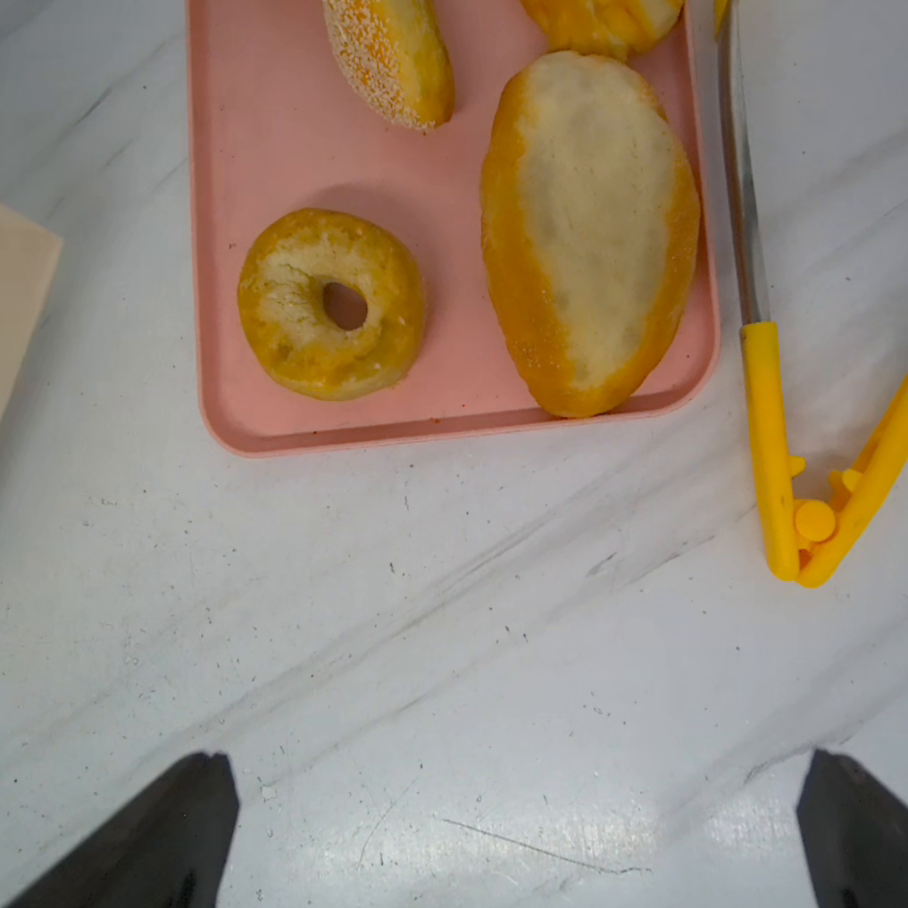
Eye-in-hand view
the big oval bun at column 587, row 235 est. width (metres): 0.09
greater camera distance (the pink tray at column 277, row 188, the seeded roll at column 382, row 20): pink tray
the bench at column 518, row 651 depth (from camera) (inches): 12
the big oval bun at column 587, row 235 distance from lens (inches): 9
